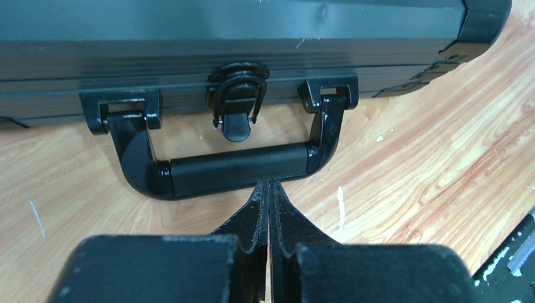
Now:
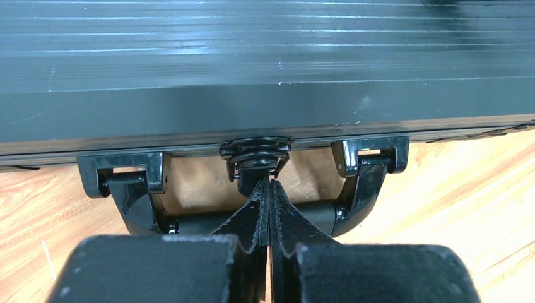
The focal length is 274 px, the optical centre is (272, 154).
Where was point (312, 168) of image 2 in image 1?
[282, 123]
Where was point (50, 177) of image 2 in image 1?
[35, 140]
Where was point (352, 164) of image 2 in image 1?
[316, 101]
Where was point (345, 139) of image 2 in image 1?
[308, 78]
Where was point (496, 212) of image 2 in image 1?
[433, 154]
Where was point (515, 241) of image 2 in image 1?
[450, 176]
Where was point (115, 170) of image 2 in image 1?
[112, 108]
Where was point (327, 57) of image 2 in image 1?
out of view
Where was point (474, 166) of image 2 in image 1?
[412, 119]
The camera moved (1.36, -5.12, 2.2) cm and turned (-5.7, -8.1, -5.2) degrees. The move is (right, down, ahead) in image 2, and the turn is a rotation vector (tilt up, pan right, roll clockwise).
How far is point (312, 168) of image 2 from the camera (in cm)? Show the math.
In image 1: (282, 123)
Lens distortion: small
Corrected for the turn = (282, 123) rotated by (5.7, 8.1, 5.2) degrees = (326, 97)
Shift in y = 97 − 168 = -71 px
Pixels from centre = 97 − 154 = -57 px
Depth = (focal length × move down − pixels from centre × move ahead) / shift = (274 × (-5.12) − (-57) × 2.2) / (-71) = (-1402.88 − (-125.4)) / (-71) = -1277.48 / (-71) = 18.0 cm
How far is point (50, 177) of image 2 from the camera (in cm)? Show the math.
In image 1: (35, 140)
Lens distortion: small
Corrected for the turn = (35, 140) rotated by (5.7, 8.1, 5.2) degrees = (96, 97)
Shift in y = 97 − 177 = -80 px
Pixels from centre = 97 − 154 = -57 px
Depth = (focal length × move down − pixels from centre × move ahead) / shift = (274 × (-5.12) − (-57) × 2.2) / (-80) = (-1402.88 − (-125.4)) / (-80) = -1277.48 / (-80) = 16.0 cm
